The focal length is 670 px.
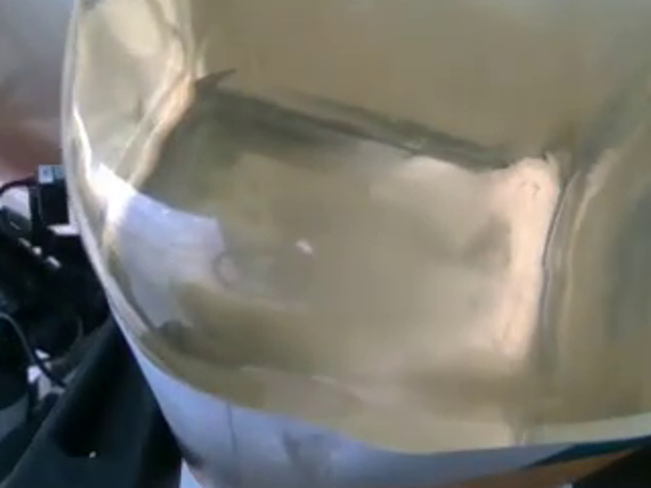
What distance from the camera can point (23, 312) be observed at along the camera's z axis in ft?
1.703

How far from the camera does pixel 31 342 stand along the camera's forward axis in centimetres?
52.0

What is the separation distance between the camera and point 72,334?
52.8 cm

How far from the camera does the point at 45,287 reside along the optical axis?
0.523m

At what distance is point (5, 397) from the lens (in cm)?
52.0
